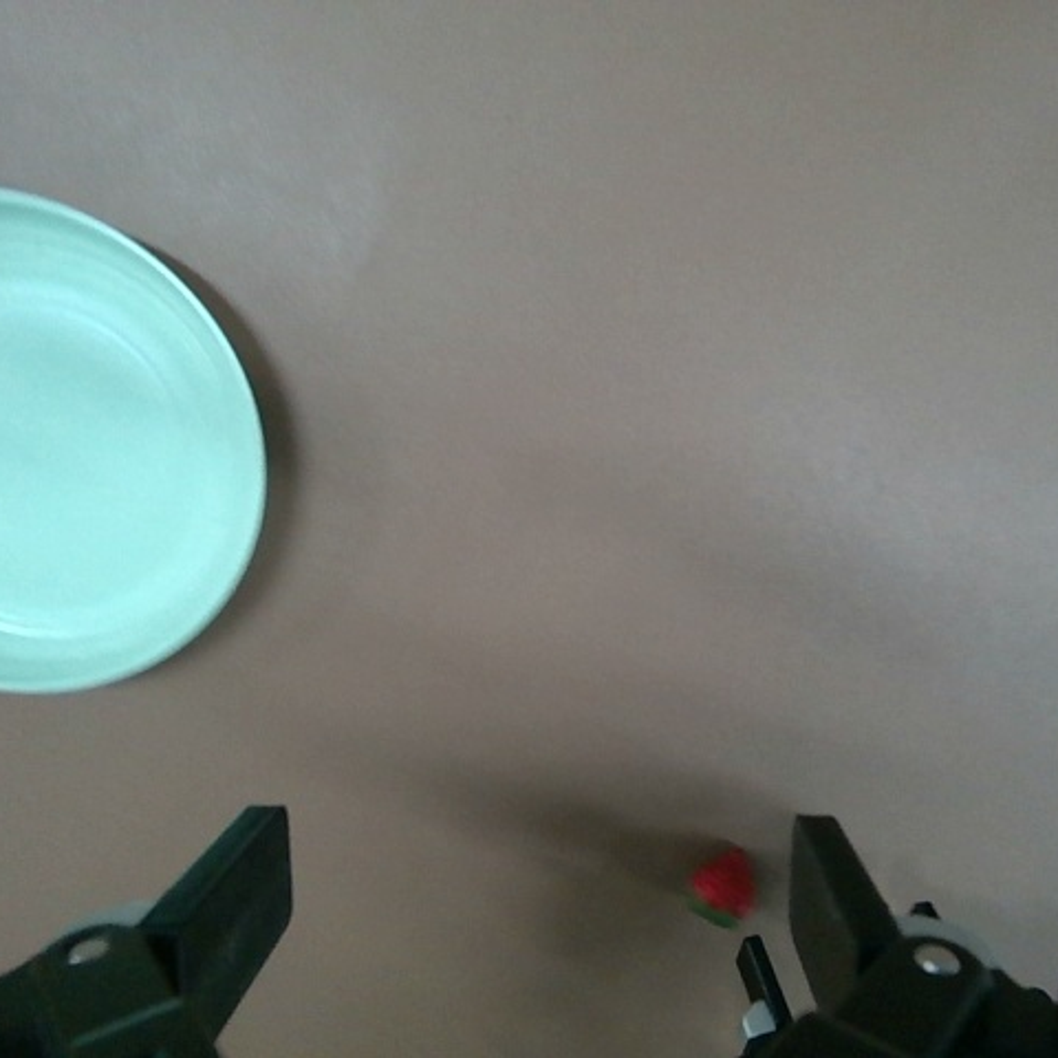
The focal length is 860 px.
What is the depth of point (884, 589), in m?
0.408
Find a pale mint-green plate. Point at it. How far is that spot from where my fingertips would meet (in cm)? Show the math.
Where the fingertips would meet: at (541, 861), depth ~ 16.4 cm
Pale mint-green plate: at (76, 452), depth ~ 35.6 cm
Forward = object depth - fingertip depth = 35.6 - 16.4 = 19.2 cm
Right of the fingertips ~ -20.8 cm
Down from the fingertips ~ -9.8 cm
Distance = sqrt(forward**2 + right**2 + down**2) = sqrt(19.2**2 + (-20.8)**2 + (-9.8)**2) = 30.0 cm
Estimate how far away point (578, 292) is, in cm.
36.6
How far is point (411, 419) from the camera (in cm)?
37.1
